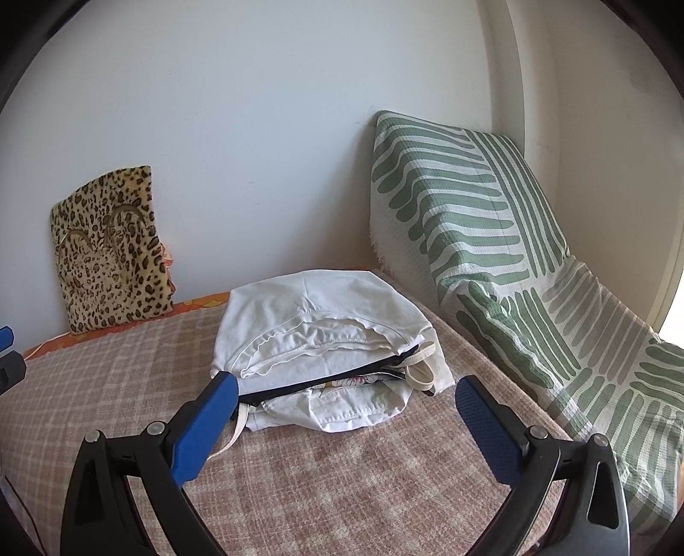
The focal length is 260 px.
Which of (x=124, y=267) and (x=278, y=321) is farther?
(x=124, y=267)

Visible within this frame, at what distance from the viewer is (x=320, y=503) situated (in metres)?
0.20

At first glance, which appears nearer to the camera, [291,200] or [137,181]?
[137,181]

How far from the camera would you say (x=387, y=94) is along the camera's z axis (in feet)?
1.86

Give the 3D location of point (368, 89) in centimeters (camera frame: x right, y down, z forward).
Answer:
(6.4, -55.6, 54.5)

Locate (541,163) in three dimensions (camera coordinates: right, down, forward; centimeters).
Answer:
(78.1, -52.7, 72.7)

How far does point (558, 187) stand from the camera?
78.5 centimetres

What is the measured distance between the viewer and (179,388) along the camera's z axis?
321 millimetres

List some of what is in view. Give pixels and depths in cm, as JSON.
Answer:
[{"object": "green-and-white striped throw", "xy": [492, 257], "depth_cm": 55.4}]

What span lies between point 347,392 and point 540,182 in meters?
1.08

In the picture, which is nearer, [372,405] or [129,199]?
[372,405]

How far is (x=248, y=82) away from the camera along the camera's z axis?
44.2 cm

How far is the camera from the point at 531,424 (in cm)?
25.1

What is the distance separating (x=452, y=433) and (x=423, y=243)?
399 mm

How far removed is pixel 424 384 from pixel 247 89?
0.70 meters

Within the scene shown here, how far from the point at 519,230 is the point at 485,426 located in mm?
722

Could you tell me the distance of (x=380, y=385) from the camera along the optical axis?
0.30 m

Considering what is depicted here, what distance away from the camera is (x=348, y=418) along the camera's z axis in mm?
269
